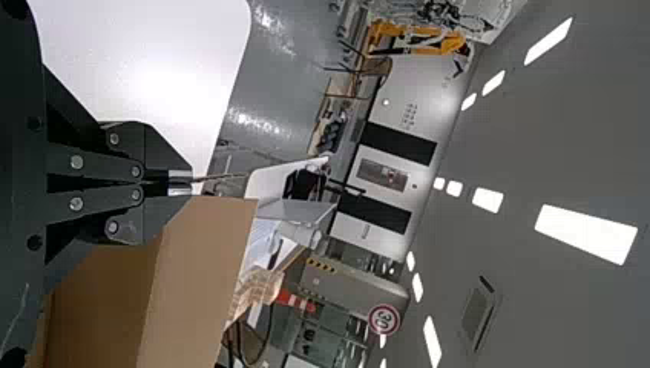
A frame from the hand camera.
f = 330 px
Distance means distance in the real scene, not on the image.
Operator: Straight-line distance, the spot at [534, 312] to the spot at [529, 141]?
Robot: Around 7.9 ft.
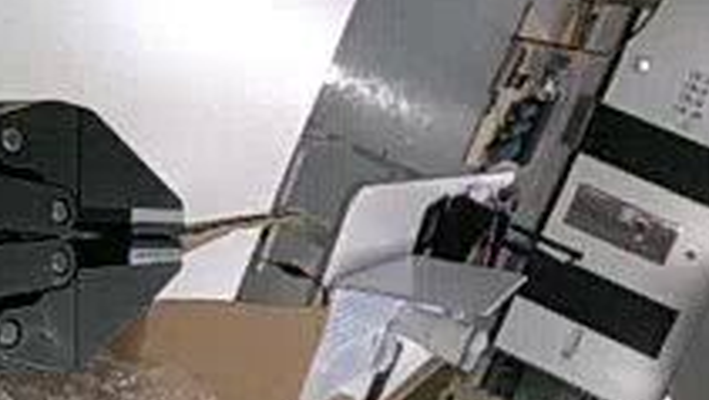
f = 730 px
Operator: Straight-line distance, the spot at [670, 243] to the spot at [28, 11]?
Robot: Around 35.3 ft.
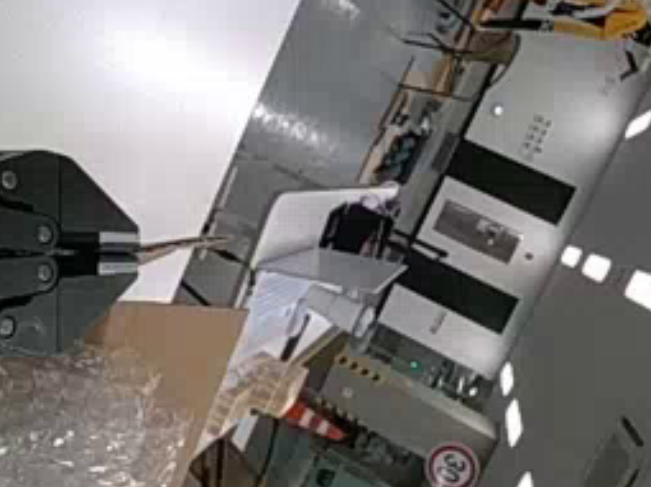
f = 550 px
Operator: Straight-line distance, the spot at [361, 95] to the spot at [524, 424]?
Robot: Around 16.8 ft.
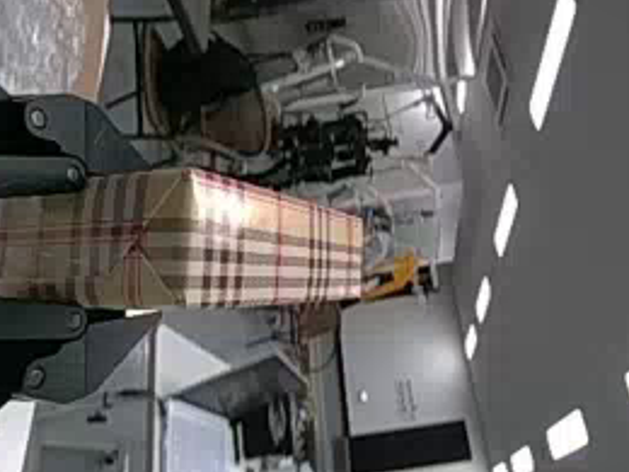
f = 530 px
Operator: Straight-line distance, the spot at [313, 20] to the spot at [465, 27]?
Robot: Around 5.1 ft.
